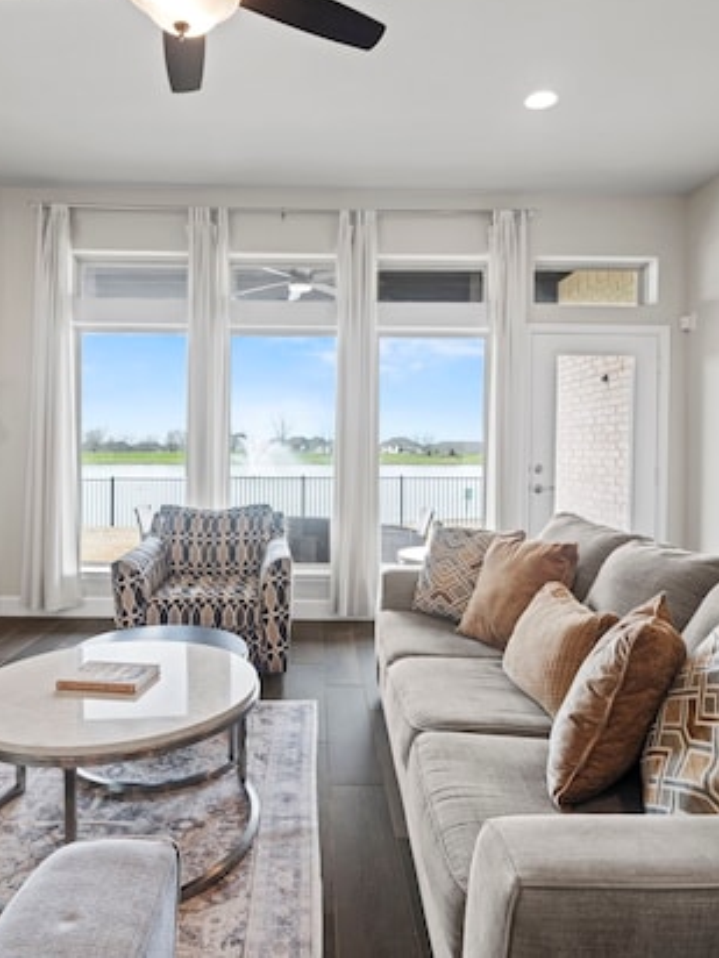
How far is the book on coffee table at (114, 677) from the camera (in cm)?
205.5
